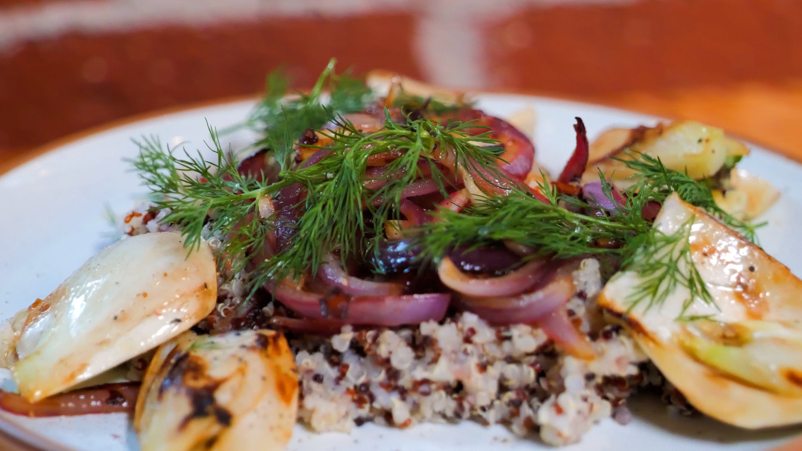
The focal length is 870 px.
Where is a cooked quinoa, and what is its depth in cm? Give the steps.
Position in the image: (461, 368)
Edge pixels: (124, 232), (681, 396)
Size in pixels = sqrt((681 - 124)^2 + (396 - 232)^2) = 581 px
Real size ≈ 12.3 cm
Distance = focal length * real size / size in pixels = 870 * 12.3 / 581 = 18.4 cm
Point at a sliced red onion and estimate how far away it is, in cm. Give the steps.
Position in the image: (365, 306)
Edge pixels: (273, 295), (445, 311)
Size in pixels = sqrt((445 - 273)^2 + (311 - 295)^2) = 173 px
Real size ≈ 3.6 cm
Distance = focal length * real size / size in pixels = 870 * 3.6 / 173 = 18.1 cm
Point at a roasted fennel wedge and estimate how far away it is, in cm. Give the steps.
Position in the image: (664, 146)
Edge pixels: (588, 152), (744, 146)
Size in pixels = sqrt((744 - 588)^2 + (152 - 146)^2) = 156 px
Real size ≈ 4.2 cm
Distance = focal length * real size / size in pixels = 870 * 4.2 / 156 = 23.4 cm
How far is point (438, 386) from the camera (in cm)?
18.4
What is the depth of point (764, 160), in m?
0.27
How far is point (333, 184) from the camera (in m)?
0.20
